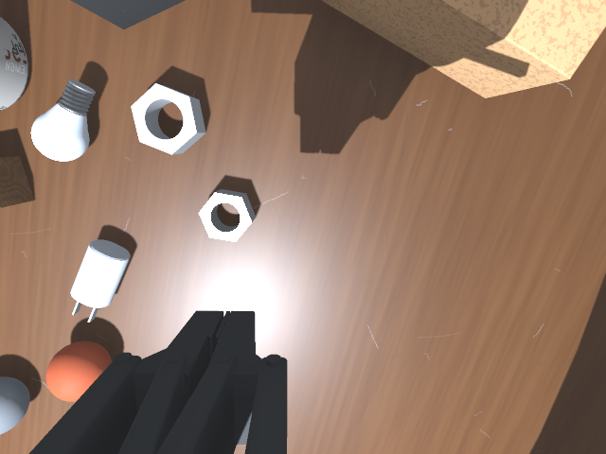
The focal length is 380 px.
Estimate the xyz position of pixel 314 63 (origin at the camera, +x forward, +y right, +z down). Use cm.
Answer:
(24.8, 0.8, -10.7)

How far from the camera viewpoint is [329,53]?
247 millimetres

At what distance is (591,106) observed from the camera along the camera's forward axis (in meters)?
0.248

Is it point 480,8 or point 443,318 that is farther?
point 443,318

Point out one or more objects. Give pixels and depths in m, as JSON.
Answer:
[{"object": "nut", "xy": [216, 223], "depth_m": 0.266}, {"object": "bulb", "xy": [64, 125], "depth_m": 0.237}, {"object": "plug", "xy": [99, 275], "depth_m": 0.265}, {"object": "ball", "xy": [76, 369], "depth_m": 0.267}]

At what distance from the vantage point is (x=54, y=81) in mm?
258

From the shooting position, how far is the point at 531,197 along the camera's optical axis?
0.263 m

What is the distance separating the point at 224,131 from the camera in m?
0.261

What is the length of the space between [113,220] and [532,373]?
0.341 meters

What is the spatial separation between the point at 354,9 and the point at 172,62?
0.400ft

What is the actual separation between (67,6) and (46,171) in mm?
112

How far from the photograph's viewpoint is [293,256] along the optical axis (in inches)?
11.03

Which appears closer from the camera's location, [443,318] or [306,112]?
[306,112]

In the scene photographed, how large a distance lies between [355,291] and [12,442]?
0.327 m

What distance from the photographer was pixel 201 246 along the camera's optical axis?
0.922 feet

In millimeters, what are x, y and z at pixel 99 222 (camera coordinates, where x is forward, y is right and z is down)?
(280, -150, -3)

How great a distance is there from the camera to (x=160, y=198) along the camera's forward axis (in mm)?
274
